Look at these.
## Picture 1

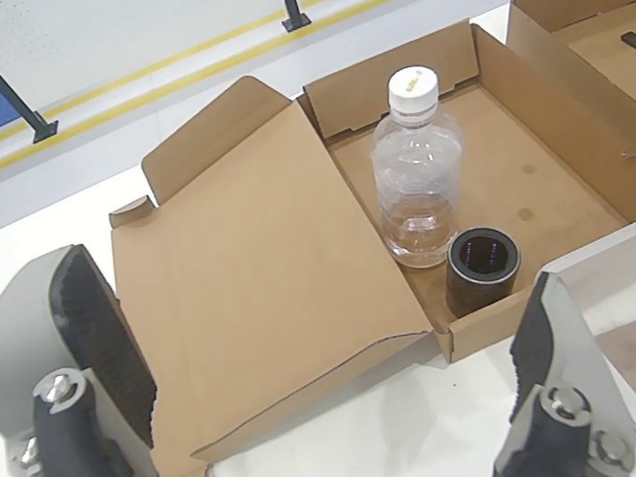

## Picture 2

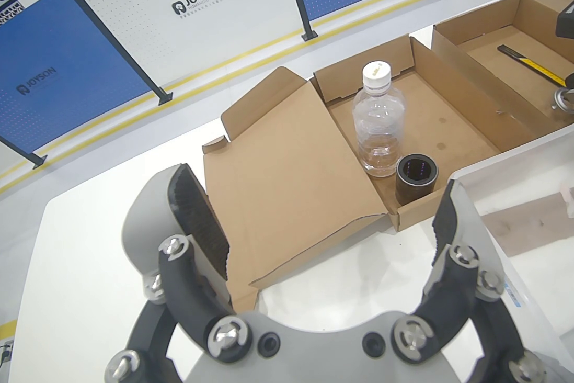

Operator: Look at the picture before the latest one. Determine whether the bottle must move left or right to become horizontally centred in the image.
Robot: left
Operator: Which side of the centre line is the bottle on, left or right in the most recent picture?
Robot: right
